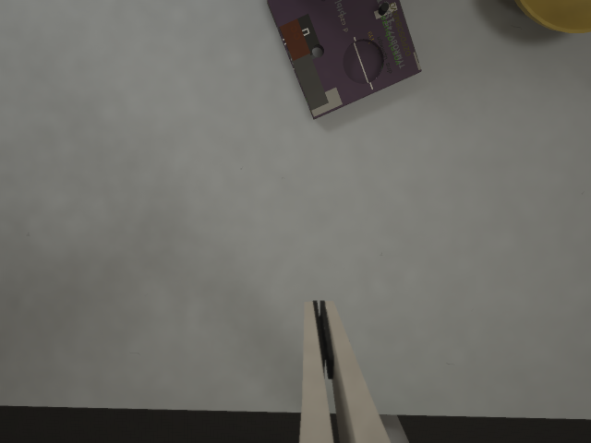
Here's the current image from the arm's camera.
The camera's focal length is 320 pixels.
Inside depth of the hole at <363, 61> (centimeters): 0.6cm
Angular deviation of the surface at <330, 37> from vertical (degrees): 90 degrees
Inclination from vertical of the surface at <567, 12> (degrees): 57 degrees
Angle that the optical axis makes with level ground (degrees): 78 degrees
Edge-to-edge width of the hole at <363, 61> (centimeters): 4.0cm
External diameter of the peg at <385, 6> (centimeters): 0.7cm
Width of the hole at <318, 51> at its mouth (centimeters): 1.2cm
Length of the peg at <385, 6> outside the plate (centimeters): 1.0cm
